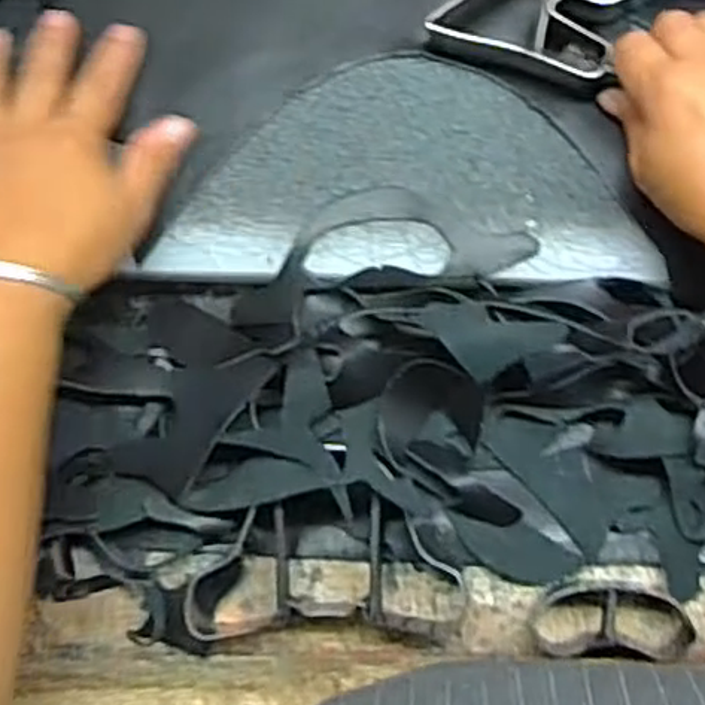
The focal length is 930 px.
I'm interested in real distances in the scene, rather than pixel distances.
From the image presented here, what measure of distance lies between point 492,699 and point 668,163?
24.2 cm

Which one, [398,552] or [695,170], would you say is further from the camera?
[398,552]

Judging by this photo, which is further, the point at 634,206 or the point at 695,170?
the point at 634,206

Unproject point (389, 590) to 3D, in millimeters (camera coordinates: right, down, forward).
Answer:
(21, 120, 487)

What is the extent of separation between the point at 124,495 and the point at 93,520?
0.018 meters

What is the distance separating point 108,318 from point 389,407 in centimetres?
15.9

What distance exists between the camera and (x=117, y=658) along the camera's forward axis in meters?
0.500

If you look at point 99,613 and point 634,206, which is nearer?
point 634,206

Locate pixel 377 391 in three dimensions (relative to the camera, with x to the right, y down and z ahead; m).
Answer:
(0.014, 0.019, 0.484)

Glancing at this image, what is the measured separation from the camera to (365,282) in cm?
48.4

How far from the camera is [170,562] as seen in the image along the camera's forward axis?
49.9cm

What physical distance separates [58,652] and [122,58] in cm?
30.2

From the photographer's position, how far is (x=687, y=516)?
46.4 cm

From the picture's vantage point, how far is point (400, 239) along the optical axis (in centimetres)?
48.3

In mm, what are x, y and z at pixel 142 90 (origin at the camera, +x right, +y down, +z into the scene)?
(-109, -139, 501)

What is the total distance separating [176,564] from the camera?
1.639 feet

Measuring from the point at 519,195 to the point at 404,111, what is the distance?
0.077 metres

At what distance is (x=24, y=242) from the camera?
17.59 inches

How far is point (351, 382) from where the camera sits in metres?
0.483

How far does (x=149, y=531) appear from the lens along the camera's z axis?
496mm

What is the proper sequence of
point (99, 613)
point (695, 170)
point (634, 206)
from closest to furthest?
point (695, 170)
point (634, 206)
point (99, 613)

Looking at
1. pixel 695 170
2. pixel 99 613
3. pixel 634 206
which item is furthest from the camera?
pixel 99 613
